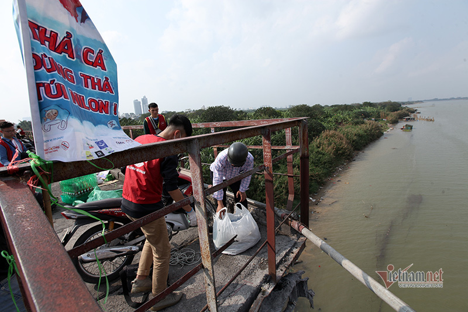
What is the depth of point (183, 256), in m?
2.535
